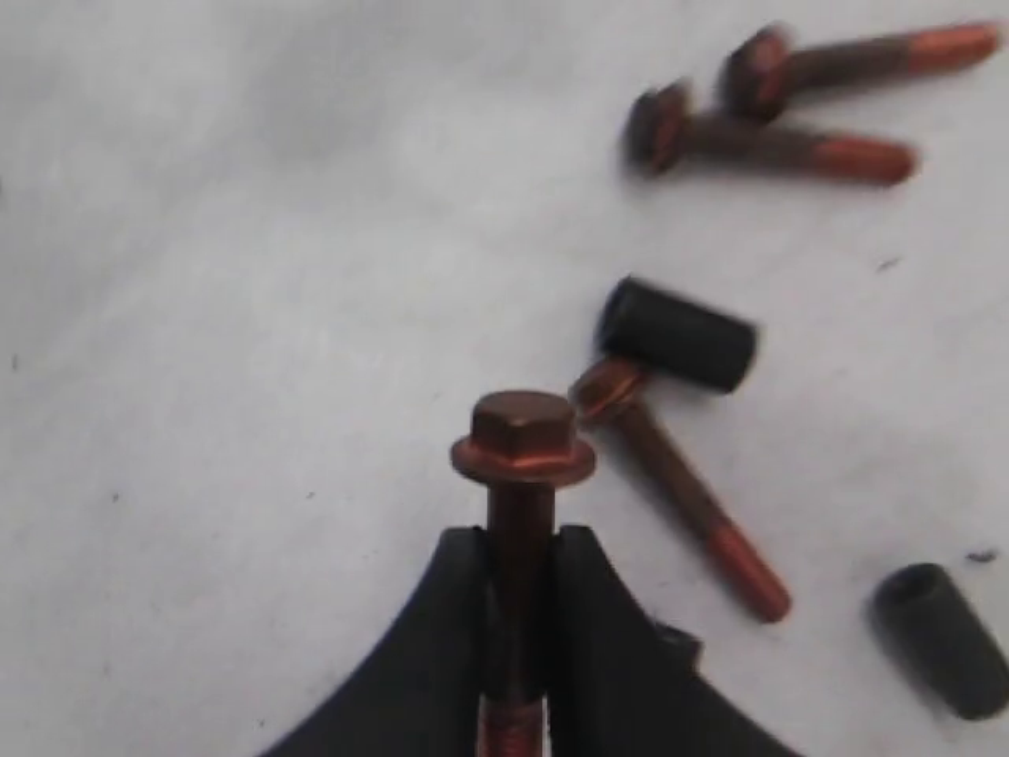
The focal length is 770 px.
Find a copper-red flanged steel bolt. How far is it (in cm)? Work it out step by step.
Location: (664, 133)
Opposite edges: (628, 125), (878, 139)
Span in the image = sqrt((878 - 628)**2 + (139 - 125)**2) = 250 px
Physical span ~ 6.5 cm
Distance from the camera = focal length * physical span / span in the image = 770 * 6.5 / 250 = 20.0 cm
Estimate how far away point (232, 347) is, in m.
0.181
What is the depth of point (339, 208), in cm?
18.7
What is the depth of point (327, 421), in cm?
18.4
